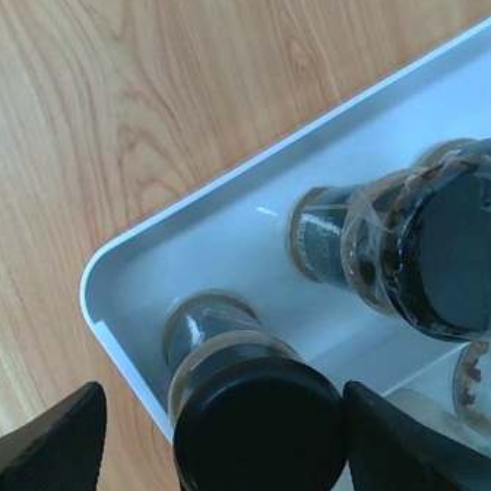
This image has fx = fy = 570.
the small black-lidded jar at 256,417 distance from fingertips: 2.6 cm
